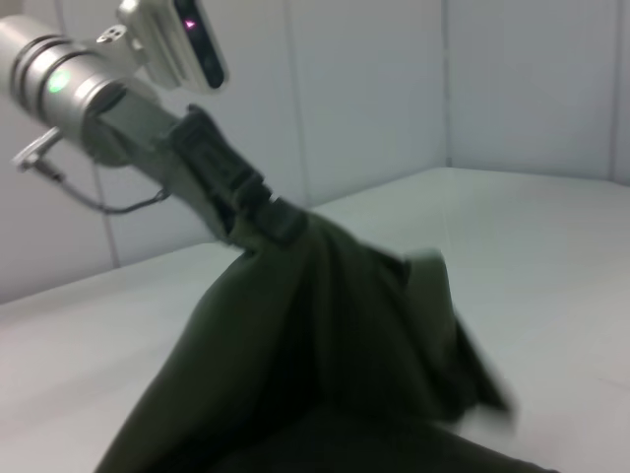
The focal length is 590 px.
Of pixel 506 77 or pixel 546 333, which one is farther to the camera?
pixel 506 77

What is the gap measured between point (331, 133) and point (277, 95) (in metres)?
0.144

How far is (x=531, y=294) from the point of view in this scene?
663 millimetres

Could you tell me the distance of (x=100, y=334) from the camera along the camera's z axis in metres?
0.716

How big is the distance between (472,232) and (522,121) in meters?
0.380

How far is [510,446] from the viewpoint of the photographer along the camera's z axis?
16.75 inches

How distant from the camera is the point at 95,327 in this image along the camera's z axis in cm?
73.7

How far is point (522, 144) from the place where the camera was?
117.5cm

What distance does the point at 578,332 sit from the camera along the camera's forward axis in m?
0.568

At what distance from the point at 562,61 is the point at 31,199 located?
901mm

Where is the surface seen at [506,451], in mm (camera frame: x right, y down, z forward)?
(129, 149, 420)

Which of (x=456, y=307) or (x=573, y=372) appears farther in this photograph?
(x=456, y=307)

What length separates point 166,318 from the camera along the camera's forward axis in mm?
733

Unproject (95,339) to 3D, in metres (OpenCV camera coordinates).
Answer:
(-0.263, 0.118, 0.702)

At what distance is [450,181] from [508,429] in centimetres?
81.4

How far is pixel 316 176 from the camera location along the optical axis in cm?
117.1

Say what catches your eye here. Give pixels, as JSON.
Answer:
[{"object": "shirt", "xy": [325, 366]}]

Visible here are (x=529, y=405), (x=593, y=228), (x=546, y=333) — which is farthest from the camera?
(x=593, y=228)
